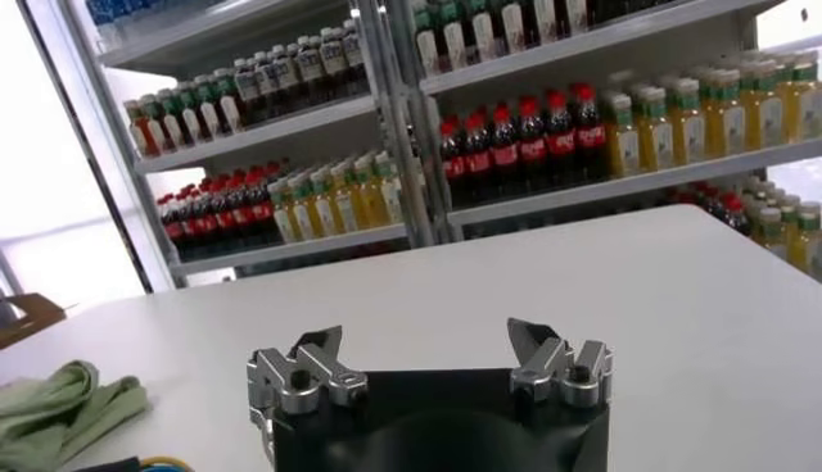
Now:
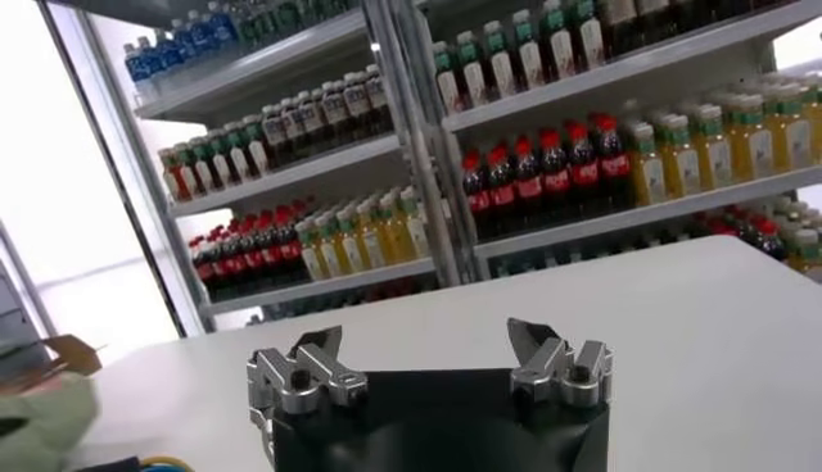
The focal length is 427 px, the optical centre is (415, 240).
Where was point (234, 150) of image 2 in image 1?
[205, 105]
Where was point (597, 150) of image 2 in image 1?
[575, 120]
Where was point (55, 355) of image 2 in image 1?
[22, 314]
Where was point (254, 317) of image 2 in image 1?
[227, 278]
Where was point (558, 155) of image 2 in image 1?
[535, 124]
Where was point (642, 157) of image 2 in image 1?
[619, 129]
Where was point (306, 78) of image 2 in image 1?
[281, 32]
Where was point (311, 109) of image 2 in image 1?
[285, 65]
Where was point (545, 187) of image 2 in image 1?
[521, 156]
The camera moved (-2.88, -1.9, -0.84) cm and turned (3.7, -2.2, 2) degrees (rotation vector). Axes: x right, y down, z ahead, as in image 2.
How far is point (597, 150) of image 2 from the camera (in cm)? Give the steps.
In image 1: (575, 120)
Lens distortion: small
Corrected for the turn = (575, 120) rotated by (-3.7, 2.2, -2) degrees = (587, 142)
Shift in x = 587 − 597 = -10 px
Pixels from centre = 587 − 415 = 172 px
Depth = (focal length × move right − pixels from centre × move ahead) / shift = (427 × (-2.88) − 172 × (-0.84)) / (-10) = (-1229.76 − (-144.48)) / (-10) = -1085.28 / (-10) = 108.5 cm
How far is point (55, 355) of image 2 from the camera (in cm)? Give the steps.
In image 1: (22, 314)
Lens distortion: small
Corrected for the turn = (22, 314) rotated by (-3.7, 2.2, -2) degrees = (49, 353)
Shift in x = 49 − 55 = -6 px, too small to triangulate
Depth by eye ≈ 269.5 cm
